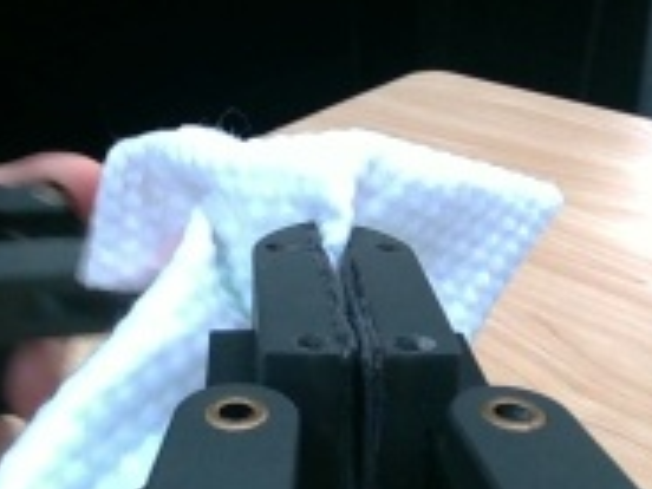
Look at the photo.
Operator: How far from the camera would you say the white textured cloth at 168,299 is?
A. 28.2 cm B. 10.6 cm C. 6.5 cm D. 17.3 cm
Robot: B.
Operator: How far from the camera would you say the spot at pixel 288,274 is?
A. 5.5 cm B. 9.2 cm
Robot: B.
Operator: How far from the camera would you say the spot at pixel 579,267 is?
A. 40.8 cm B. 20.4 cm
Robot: A.
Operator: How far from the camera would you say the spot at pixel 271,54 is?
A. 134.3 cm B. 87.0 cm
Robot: A.
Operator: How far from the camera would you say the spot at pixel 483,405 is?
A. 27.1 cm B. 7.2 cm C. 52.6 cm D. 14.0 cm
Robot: B.
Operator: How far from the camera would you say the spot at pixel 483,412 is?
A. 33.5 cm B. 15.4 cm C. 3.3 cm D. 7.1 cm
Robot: D.
